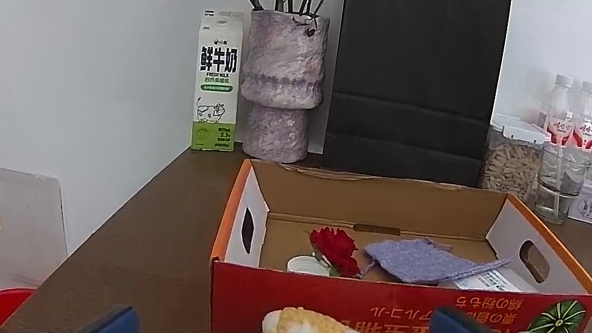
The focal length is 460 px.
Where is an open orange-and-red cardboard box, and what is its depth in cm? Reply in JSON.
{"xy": [399, 312], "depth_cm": 32.5}
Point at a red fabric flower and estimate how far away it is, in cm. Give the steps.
Position in the image: (333, 247)
Opposite edges: (317, 229), (361, 273)
Size in the image = √((361 - 317)² + (273 - 229)²) = 62 px
Actual size ≈ 6.0 cm
Distance = focal length × actual size / size in the image = 460 × 6.0 / 62 = 44.5 cm
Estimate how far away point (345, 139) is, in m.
0.70
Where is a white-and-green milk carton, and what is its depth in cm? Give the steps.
Position in the image: (216, 83)
Opposite edges: (213, 150), (223, 10)
Size in the image = √((223 - 213)² + (150 - 10)²) = 140 px
Actual size ≈ 23.4 cm
Distance = focal length × actual size / size in the image = 460 × 23.4 / 140 = 76.9 cm
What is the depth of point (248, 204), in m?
0.46
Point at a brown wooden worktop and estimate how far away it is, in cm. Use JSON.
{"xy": [142, 229], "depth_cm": 49.0}
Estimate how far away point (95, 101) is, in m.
0.87
